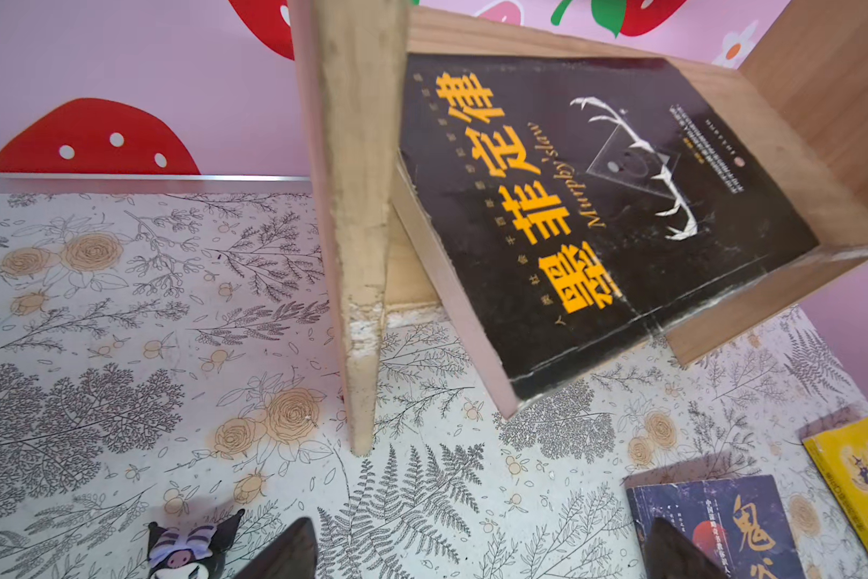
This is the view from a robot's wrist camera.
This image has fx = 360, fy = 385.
Toward the tiny dark figurine: must the book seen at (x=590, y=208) shift left or right in the frame?
left
Seen from the camera, does the tiny dark figurine have to move closer or farther to get over to the book?
closer
With respect to the image's vertical axis, is the tiny dark figurine displaced down or up from the book?
down
